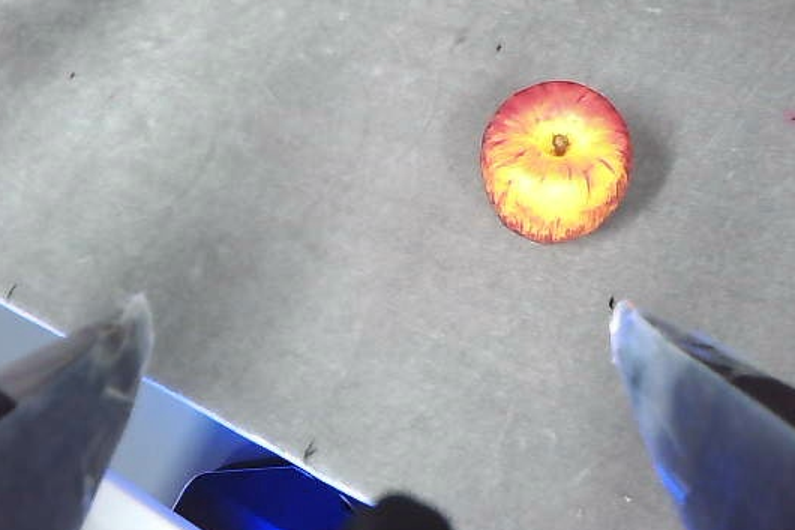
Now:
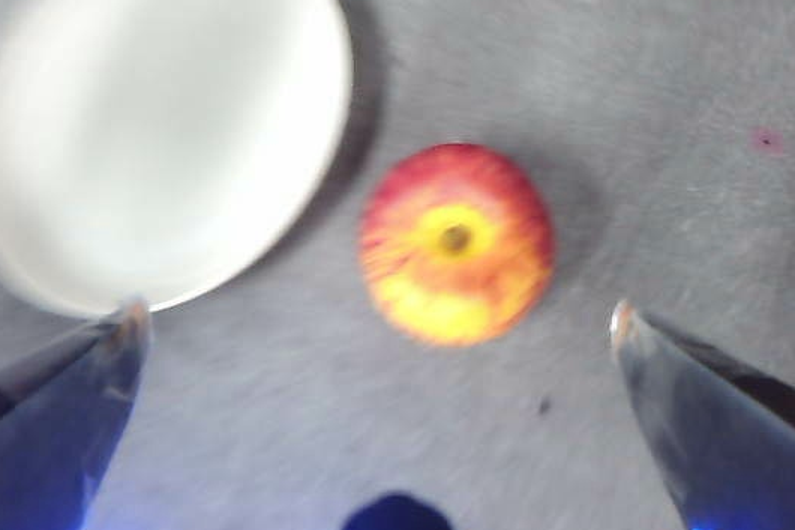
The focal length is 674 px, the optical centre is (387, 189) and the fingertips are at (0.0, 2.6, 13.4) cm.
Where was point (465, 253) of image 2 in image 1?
[566, 153]
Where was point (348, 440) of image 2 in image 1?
[446, 322]
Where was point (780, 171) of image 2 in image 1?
out of view
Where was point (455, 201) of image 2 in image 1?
[561, 116]
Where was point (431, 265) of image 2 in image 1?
[539, 159]
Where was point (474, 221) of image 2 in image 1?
[574, 131]
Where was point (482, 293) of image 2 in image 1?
[578, 181]
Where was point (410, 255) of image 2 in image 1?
[524, 151]
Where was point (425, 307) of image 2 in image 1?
[532, 187]
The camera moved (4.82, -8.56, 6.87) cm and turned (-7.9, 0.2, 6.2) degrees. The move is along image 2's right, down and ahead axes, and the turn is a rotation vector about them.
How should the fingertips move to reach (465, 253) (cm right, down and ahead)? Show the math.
Match in image 1: (566, 153)
Lens distortion: small
Corrected for the turn = (566, 153) rotated by (7.9, -0.2, -6.2) degrees = (557, 39)
Parallax in y = 39 - 253 = -214 px
Pixels from centre = 39 - 189 = -150 px
Depth = (focal length * move down - pixels from centre * move ahead) / parallax = (674 * (-8.56) - (-150) * 6.87) / (-214) = (-5769.44 - (-1030.5)) / (-214) = -4738.94 / (-214) = 22.1 cm
Right of the camera = (x - centre x) * depth / focal length = (465 - 387) * 22.1 / 674 = 2.6 cm
Down from the camera = (y - centre y) * depth / focal length = (253 - 189) * 22.1 / 674 = 2.1 cm
Offset = (right, down, depth) - fingertips = (2.6, 2.1, 22.1) - (0.0, 2.6, 13.4) = (2.6, -0.5, 8.7) cm
Between the fingers? no
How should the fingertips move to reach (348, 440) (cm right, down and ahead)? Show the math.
Match in image 1: (446, 322)
Lens distortion: small
Corrected for the turn = (446, 322) rotated by (7.9, -0.2, -6.2) degrees = (451, 221)
Parallax in y = 221 - 440 = -219 px
Pixels from centre = 221 - 189 = 32 px
Depth = (focal length * move down - pixels from centre * move ahead) / parallax = (674 * (-8.56) - 32 * 6.87) / (-219) = (-5769.44 - 219.84) / (-219) = -5989.28 / (-219) = 27.3 cm
Right of the camera = (x - centre x) * depth / focal length = (348 - 387) * 27.3 / 674 = -1.6 cm
Down from the camera = (y - centre y) * depth / focal length = (440 - 189) * 27.3 / 674 = 10.2 cm
Offset = (right, down, depth) - fingertips = (-1.6, 10.2, 27.3) - (0.0, 2.6, 13.4) = (-1.6, 7.6, 13.9) cm
Between the fingers? no
